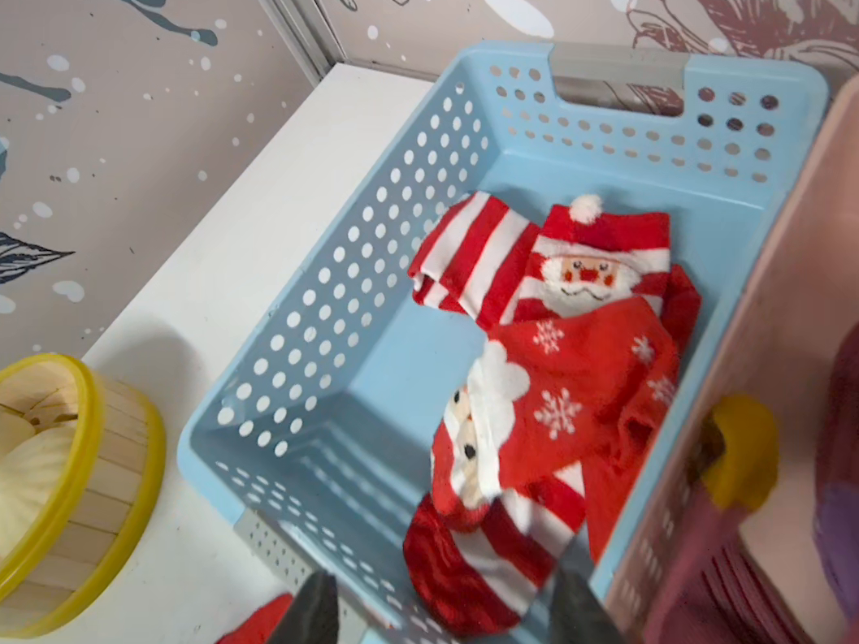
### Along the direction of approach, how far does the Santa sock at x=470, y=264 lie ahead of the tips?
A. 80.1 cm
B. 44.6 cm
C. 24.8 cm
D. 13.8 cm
C

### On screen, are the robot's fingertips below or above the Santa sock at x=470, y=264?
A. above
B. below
B

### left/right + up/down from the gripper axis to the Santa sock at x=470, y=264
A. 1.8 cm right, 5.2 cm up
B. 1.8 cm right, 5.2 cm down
B

